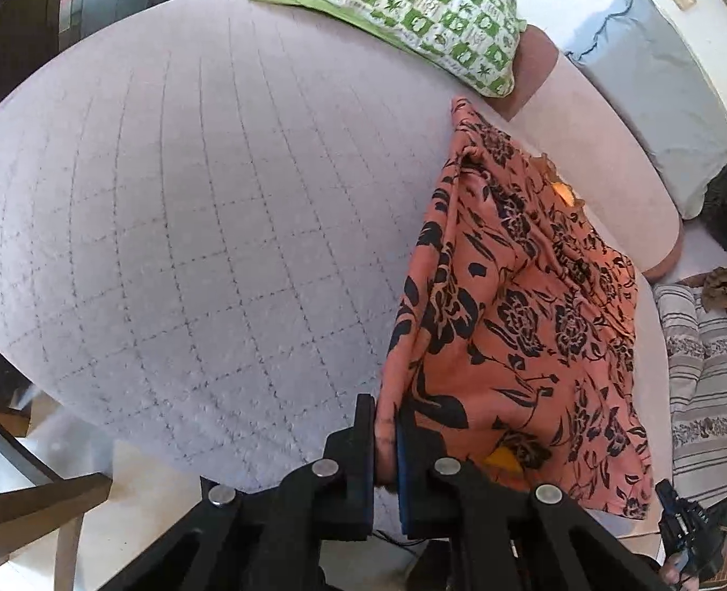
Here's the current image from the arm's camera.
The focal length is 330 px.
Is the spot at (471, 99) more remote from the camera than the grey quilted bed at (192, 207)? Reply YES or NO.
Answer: YES
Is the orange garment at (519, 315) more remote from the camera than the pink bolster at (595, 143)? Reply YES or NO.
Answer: NO
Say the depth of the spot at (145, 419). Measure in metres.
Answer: 0.137 metres
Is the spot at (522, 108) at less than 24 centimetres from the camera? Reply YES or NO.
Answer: NO
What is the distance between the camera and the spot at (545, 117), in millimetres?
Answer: 553 millimetres
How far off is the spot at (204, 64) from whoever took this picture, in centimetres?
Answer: 25.0 centimetres
